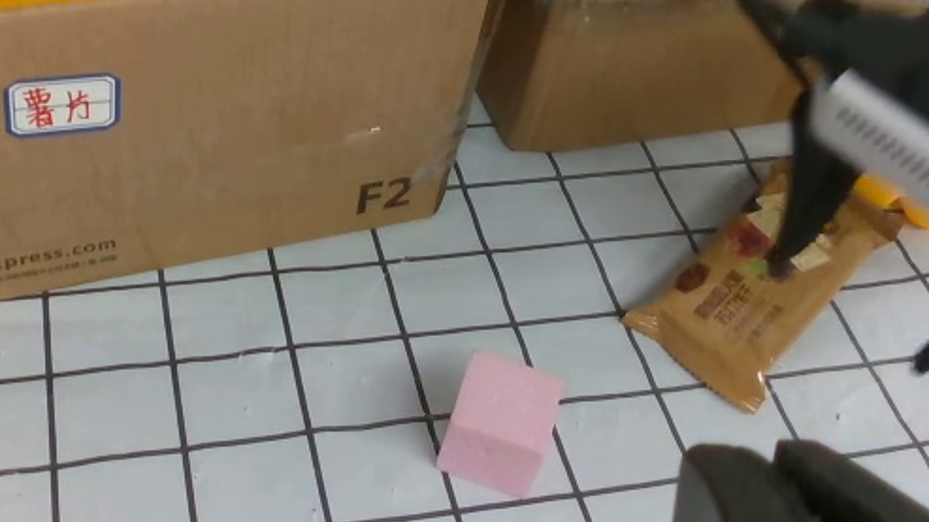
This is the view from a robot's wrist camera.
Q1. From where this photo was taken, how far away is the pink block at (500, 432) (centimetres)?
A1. 39.9 cm

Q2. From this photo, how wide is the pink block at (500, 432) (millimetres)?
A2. 34 mm

